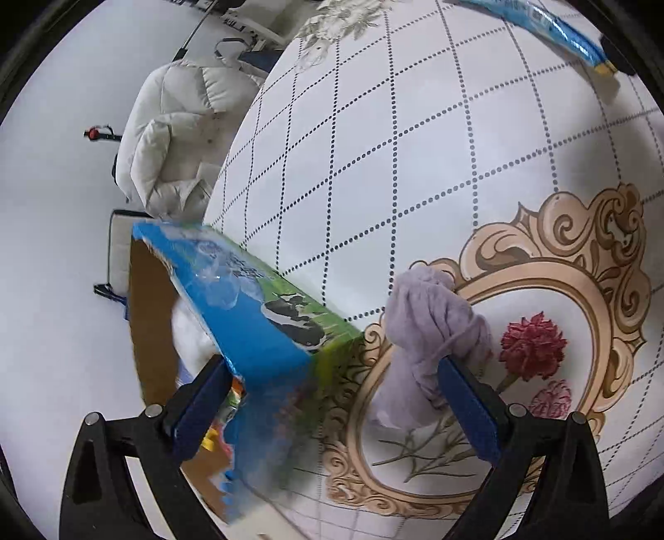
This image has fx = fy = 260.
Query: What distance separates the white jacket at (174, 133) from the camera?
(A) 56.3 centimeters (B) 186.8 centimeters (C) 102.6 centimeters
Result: (A)
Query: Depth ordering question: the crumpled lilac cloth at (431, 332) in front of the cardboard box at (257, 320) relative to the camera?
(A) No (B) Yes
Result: (B)
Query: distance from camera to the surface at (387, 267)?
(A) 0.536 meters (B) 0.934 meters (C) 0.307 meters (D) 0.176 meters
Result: (D)
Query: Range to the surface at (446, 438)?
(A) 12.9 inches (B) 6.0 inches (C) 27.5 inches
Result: (B)
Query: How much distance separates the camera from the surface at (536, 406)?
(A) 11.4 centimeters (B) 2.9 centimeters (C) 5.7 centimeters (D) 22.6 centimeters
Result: (A)
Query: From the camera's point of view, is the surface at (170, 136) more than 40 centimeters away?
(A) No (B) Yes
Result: (B)
